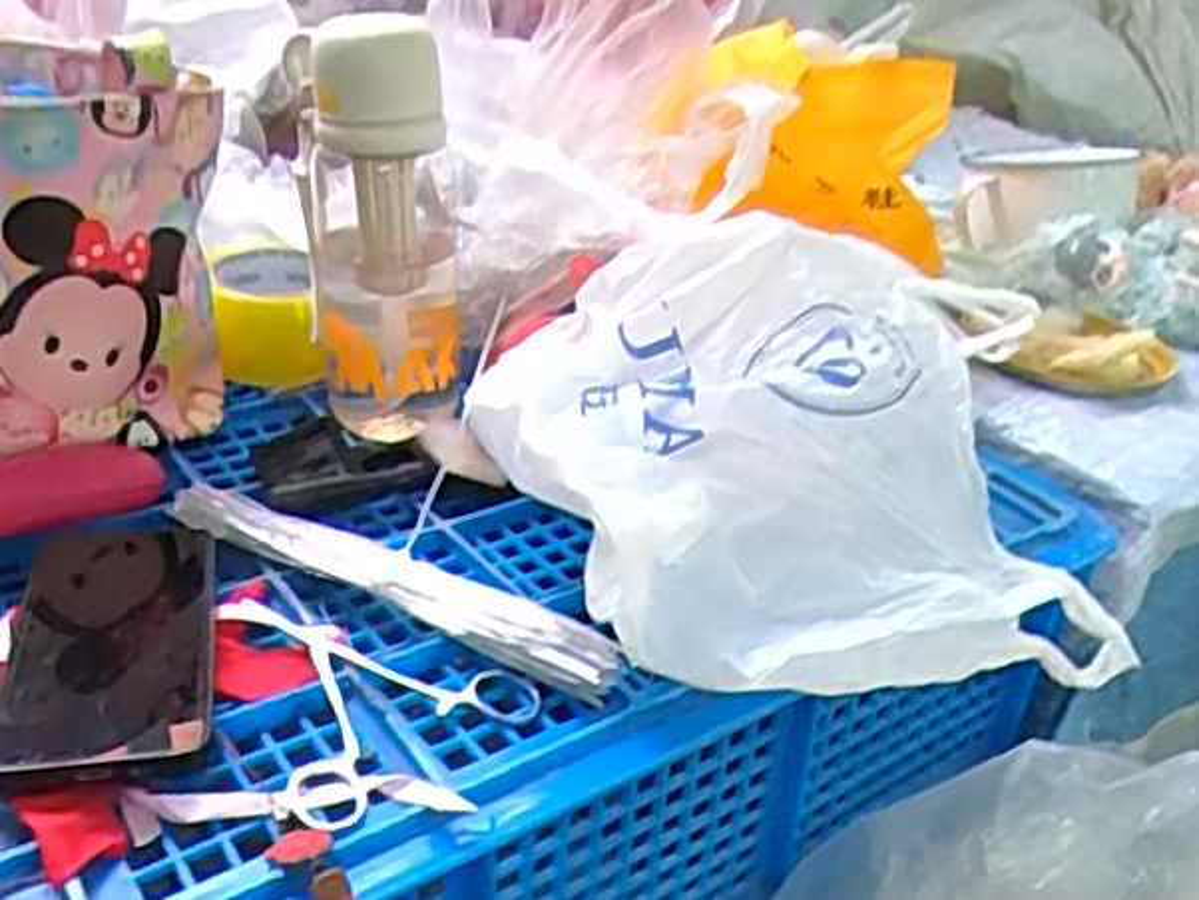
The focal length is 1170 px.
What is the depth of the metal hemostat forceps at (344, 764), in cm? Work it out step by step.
Opposite edges: (216, 613), (541, 709)
Physical size ≈ 14.5 cm
Apparent size = √((541 − 216)² + (709 − 613)²) = 339 px
Distance from the camera = focal length × physical size ÷ apparent size = 1170 × 14.5 ÷ 339 = 50.0 cm
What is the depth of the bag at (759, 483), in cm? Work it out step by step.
Opposite edges: (469, 399), (1134, 664)
Physical size ≈ 34.3 cm
Apparent size = √((1134 − 469)² + (664 − 399)²) = 716 px
Distance from the camera = focal length × physical size ÷ apparent size = 1170 × 34.3 ÷ 716 = 56.0 cm
